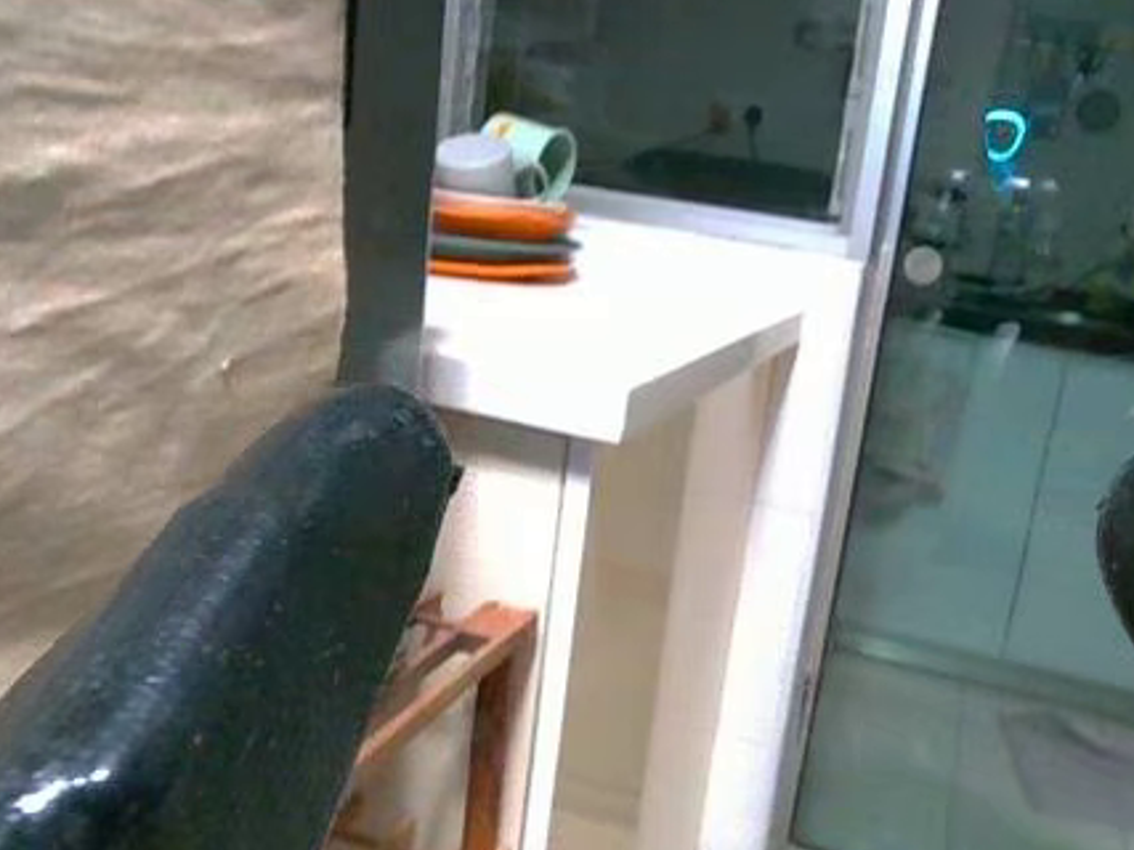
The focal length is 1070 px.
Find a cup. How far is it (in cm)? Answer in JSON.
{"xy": [545, 150], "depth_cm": 97.6}
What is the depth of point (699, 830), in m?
1.17
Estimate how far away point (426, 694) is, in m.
0.59
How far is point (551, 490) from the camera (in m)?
0.68
